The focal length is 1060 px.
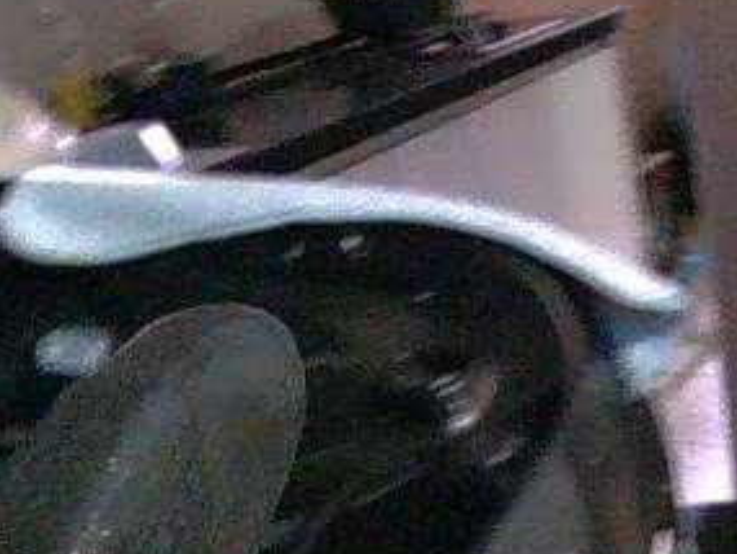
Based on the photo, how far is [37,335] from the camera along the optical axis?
0.43m

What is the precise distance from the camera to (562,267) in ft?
1.07

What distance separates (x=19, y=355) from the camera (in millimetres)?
434

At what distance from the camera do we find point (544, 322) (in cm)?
31.6

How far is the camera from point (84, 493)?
72mm

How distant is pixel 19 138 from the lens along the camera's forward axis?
1028mm

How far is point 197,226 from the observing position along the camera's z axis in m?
0.38

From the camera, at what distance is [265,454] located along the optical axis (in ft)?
0.32

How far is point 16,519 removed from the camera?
7.1 centimetres
